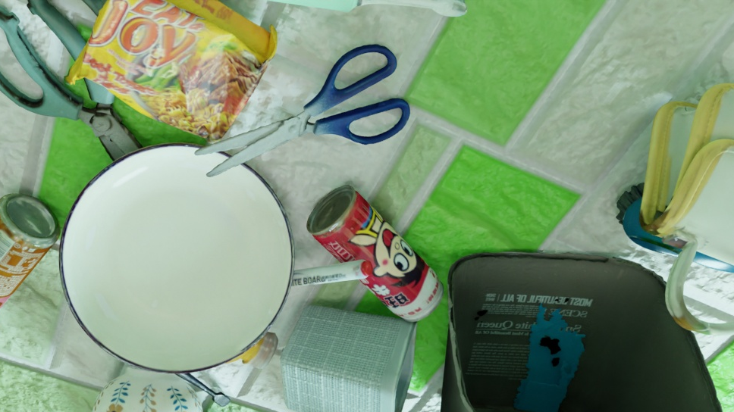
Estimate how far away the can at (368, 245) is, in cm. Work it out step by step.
Endpoints: (319, 200), (432, 312)
True span ≈ 14.0 cm
Span in the image = √((432 − 319)² + (312 − 200)²) = 159 px
Focal length ≈ 700 px
Depth = focal length × true span ÷ span in the image = 700 × 14.0 ÷ 159 = 61.6 cm
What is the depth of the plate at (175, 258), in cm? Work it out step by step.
Endpoints: (59, 258), (293, 258)
True span ≈ 19.7 cm
Span in the image = 293 − 59 = 234 px
Depth = focal length × true span ÷ span in the image = 700 × 19.7 ÷ 234 = 58.9 cm
